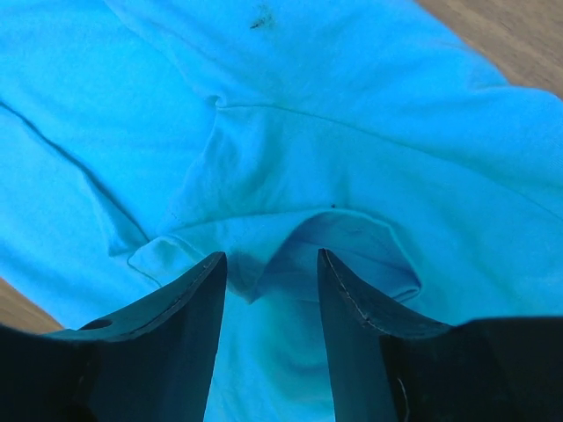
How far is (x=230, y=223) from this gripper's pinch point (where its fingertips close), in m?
0.027

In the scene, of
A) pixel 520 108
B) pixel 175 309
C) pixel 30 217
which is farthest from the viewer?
pixel 30 217

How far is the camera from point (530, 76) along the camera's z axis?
0.448ft

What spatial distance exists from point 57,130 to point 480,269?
0.219 metres

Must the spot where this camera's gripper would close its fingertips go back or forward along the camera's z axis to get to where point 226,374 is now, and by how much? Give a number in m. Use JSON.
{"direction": "forward", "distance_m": 0.040}

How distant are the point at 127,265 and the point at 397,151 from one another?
14.9cm

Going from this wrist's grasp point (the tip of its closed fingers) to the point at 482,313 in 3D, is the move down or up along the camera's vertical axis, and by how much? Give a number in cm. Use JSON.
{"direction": "down", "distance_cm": 2.6}

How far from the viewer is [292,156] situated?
0.151 metres

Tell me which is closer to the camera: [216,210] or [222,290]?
[222,290]

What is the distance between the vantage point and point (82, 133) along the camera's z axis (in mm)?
180

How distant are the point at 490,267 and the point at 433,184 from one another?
0.145 ft

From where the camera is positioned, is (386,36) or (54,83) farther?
(54,83)

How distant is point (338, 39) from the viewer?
0.137 m

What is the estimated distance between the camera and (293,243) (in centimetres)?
16.1

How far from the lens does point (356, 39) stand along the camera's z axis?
13.5 centimetres

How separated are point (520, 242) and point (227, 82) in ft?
0.460

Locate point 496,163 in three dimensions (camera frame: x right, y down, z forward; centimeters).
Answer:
(8.2, -1.9, 13.3)

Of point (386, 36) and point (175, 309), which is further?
point (386, 36)

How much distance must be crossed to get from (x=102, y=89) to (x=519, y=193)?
19.4 centimetres

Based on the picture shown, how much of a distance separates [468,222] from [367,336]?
0.103 m

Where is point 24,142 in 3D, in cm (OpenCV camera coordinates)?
(-14.1, -3.9, 18.7)

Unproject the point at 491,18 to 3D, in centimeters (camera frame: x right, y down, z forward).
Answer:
(8.1, -7.6, 13.5)

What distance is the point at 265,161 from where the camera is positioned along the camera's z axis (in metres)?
0.152

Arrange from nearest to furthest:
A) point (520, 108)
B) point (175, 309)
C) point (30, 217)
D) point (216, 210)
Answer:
point (175, 309), point (520, 108), point (216, 210), point (30, 217)

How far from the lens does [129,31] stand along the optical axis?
0.160 m

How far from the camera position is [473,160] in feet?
0.442

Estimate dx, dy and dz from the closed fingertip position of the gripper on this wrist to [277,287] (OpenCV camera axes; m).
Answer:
(0.002, 0.016, 0.017)
